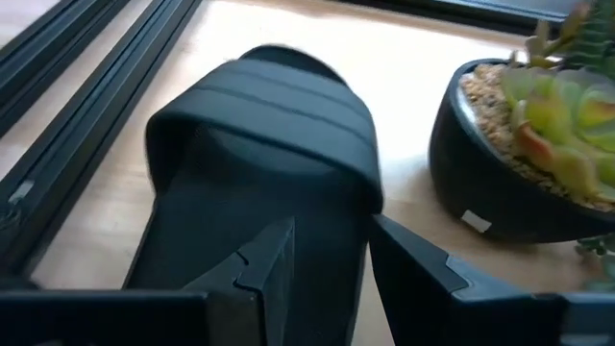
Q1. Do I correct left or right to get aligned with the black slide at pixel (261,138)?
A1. left

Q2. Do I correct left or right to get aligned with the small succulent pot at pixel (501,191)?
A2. right

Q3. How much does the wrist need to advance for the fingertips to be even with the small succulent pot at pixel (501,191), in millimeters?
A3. 24 mm

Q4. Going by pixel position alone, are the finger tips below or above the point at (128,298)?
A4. above

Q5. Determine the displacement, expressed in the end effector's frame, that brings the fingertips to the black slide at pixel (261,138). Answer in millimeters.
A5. 26 mm left / 31 mm up / 7 mm forward

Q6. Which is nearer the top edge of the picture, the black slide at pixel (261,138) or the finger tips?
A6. the black slide at pixel (261,138)

